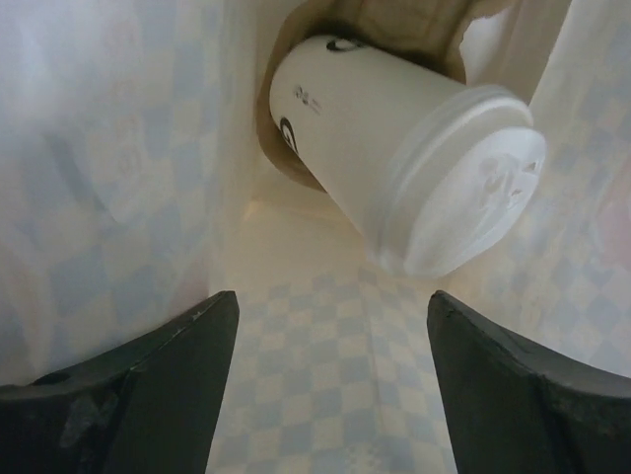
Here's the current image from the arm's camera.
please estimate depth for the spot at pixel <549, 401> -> 6.4 cm
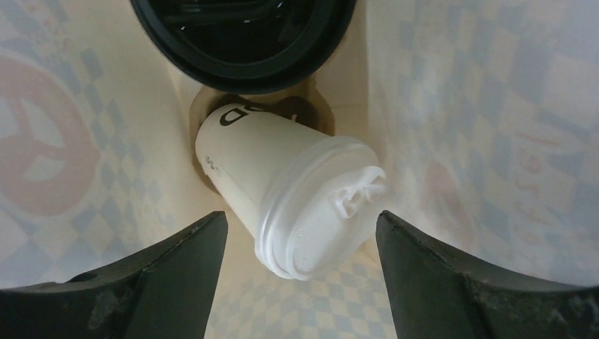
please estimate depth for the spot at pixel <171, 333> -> 8.9 cm
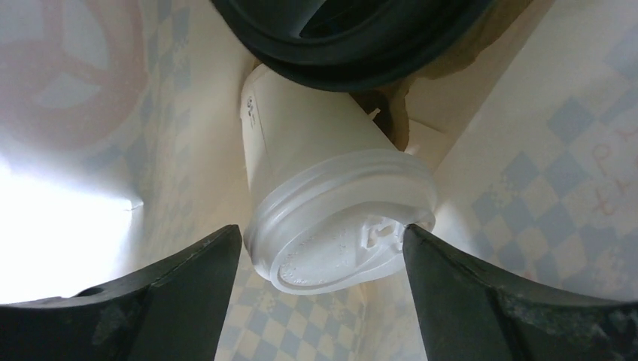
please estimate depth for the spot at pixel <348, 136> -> 13.8 cm
